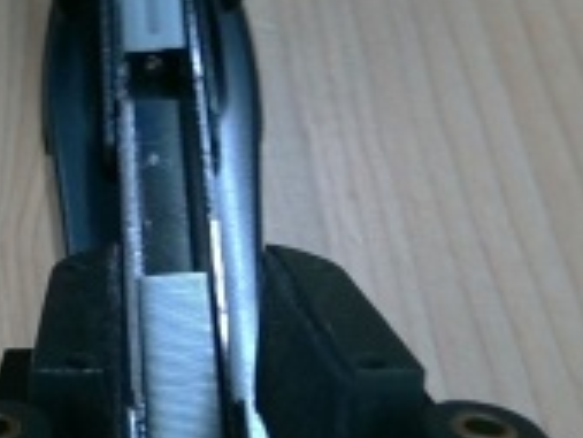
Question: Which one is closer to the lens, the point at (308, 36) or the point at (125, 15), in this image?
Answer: the point at (125, 15)

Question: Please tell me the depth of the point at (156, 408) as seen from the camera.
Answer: about 11.6 centimetres

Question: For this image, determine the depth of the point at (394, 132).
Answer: about 19.9 centimetres

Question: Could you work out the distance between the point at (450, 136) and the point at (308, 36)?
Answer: about 4.5 centimetres

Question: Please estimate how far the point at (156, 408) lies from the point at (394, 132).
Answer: about 10.8 centimetres

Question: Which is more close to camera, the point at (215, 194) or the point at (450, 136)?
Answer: the point at (215, 194)

